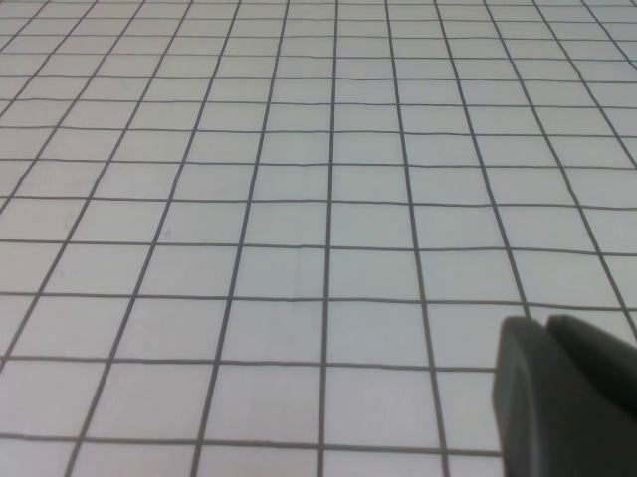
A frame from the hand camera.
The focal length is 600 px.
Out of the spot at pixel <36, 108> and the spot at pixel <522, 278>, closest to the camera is the spot at pixel <522, 278>.
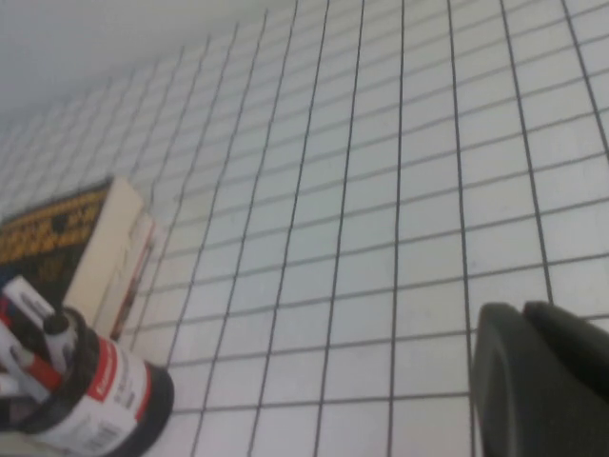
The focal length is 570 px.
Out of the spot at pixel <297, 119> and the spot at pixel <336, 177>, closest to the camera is the spot at pixel <336, 177>.
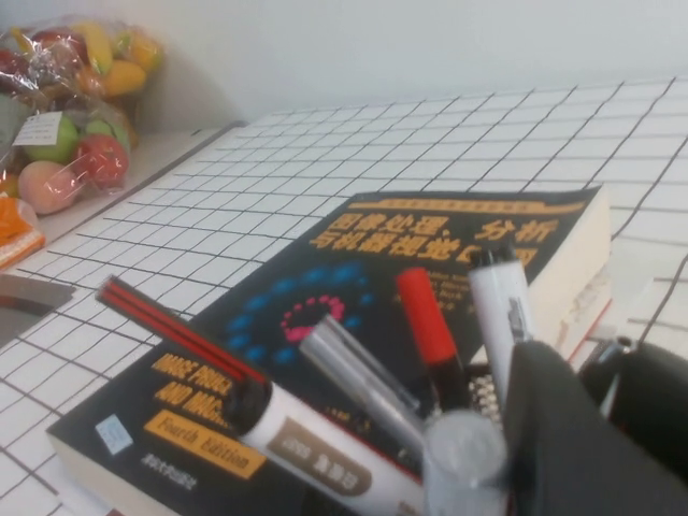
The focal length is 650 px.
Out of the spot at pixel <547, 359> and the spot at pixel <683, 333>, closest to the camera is the spot at pixel <547, 359>.
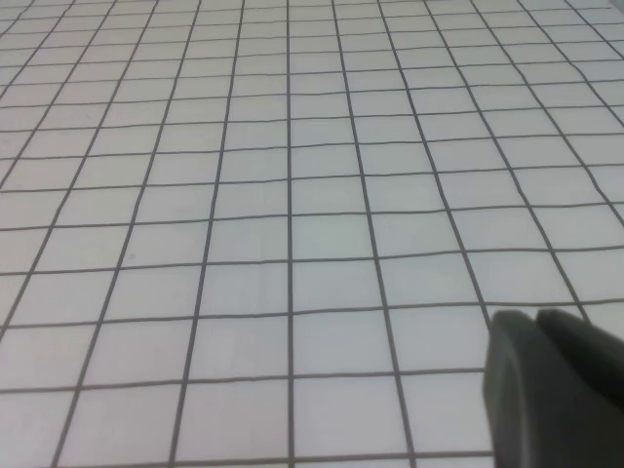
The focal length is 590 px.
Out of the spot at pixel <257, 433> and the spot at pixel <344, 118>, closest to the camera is the spot at pixel <257, 433>.
